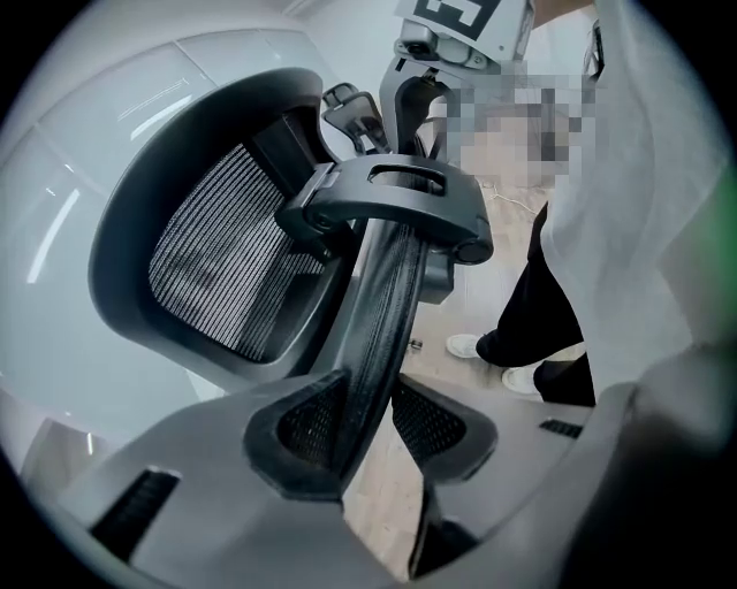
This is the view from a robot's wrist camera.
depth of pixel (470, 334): 77.2 cm.
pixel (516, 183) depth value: 100.8 cm.
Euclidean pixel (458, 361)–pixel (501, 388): 23.3 cm.
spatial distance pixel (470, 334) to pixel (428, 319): 22.6 cm.
